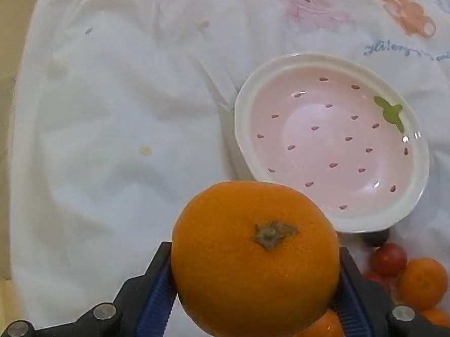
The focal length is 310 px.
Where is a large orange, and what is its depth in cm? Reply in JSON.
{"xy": [255, 250], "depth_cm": 8.5}
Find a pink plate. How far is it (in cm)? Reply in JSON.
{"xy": [315, 129], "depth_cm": 30.8}
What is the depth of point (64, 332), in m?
0.065
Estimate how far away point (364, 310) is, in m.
0.078
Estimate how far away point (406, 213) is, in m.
0.250
